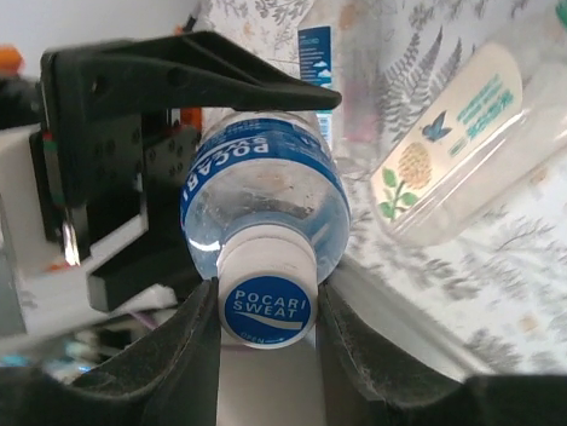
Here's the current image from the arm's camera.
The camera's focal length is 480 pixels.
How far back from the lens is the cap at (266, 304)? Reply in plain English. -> The cap at (266, 304) appears at a camera distance of 11.9 cm.
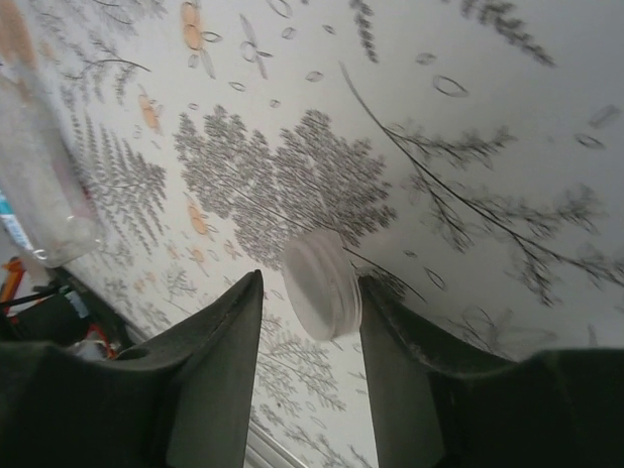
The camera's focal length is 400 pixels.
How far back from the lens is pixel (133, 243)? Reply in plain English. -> Pixel (133, 243) appears at a camera distance of 29.3 cm.
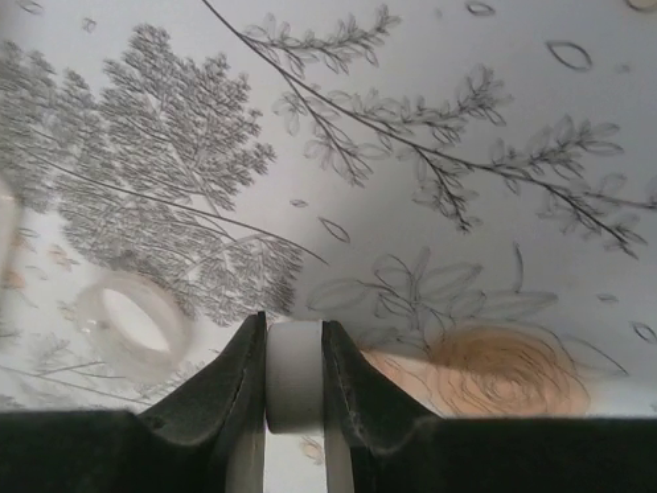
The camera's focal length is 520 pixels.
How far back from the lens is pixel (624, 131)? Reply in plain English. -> Pixel (624, 131) appears at a camera distance of 9.7 cm.
